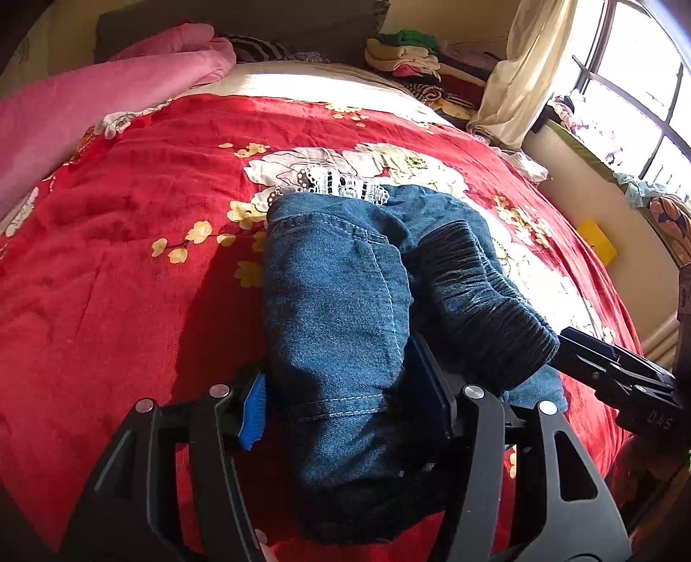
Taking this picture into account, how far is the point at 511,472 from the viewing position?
109 millimetres

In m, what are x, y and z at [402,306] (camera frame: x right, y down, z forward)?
(0.025, 0.013, 0.111)

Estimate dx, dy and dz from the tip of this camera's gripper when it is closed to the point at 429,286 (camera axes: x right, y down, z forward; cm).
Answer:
(4.4, -2.9, 0.1)

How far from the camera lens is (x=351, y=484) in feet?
0.218

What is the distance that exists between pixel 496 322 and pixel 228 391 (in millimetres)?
113

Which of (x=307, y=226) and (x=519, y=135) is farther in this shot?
(x=519, y=135)

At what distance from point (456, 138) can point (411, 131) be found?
0.132m

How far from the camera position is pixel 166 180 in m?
0.194

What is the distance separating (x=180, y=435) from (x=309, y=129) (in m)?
0.393

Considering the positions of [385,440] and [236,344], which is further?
[236,344]

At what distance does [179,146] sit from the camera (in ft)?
0.814

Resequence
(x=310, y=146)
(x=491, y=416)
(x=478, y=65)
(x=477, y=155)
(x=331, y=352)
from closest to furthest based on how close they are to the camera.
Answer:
(x=491, y=416) < (x=331, y=352) < (x=310, y=146) < (x=477, y=155) < (x=478, y=65)

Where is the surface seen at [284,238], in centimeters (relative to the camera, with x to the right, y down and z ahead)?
(-2.9, -1.8, 12.6)

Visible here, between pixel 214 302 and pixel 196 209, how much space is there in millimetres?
90

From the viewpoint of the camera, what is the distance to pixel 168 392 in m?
0.105

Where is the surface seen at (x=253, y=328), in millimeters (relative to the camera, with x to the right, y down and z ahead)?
(-51, 29, 141)

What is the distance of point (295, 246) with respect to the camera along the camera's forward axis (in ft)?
0.394

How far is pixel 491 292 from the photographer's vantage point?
4.59 inches

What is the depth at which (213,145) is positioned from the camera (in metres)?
0.262

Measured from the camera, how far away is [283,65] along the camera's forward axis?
0.943 metres

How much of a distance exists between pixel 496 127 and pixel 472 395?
1.723 metres

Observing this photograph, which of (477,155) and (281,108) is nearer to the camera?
(281,108)

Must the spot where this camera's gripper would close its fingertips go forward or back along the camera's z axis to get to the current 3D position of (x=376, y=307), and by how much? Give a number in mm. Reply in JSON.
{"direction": "back", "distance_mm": 26}

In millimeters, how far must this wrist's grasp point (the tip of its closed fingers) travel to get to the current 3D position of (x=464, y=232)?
88

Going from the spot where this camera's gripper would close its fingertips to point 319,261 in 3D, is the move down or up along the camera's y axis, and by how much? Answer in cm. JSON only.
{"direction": "up", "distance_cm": 4.1}

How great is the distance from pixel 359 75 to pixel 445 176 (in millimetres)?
1069

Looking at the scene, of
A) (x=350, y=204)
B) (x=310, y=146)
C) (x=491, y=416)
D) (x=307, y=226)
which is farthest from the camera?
(x=310, y=146)
